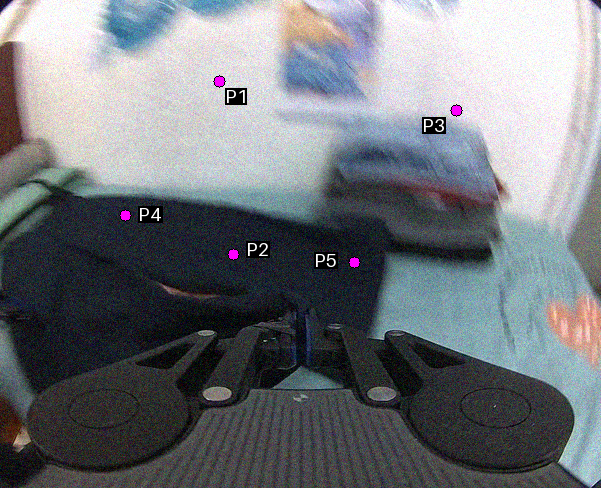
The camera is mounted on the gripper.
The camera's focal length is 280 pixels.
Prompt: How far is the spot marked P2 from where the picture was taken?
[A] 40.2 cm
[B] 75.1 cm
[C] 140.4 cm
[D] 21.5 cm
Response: [A] 40.2 cm

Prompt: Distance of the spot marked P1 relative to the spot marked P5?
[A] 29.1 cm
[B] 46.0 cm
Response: [B] 46.0 cm

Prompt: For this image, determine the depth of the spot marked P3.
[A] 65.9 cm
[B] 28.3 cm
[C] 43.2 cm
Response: [C] 43.2 cm

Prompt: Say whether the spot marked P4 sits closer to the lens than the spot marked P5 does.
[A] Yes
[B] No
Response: [B] No

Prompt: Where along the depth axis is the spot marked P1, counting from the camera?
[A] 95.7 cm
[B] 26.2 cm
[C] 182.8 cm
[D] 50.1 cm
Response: [D] 50.1 cm

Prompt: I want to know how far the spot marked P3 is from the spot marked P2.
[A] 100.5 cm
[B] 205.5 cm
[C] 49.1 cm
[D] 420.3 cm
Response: [C] 49.1 cm

